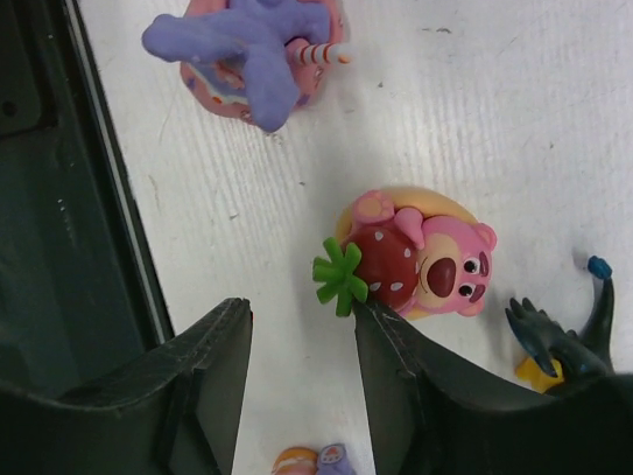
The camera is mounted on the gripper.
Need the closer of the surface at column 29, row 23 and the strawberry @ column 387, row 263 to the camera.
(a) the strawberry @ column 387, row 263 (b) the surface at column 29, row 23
a
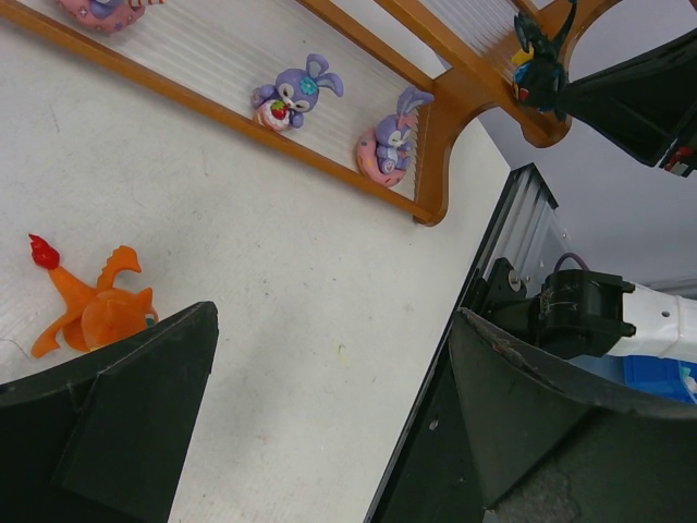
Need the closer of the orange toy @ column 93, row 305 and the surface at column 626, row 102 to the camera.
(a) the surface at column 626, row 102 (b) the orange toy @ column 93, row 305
b
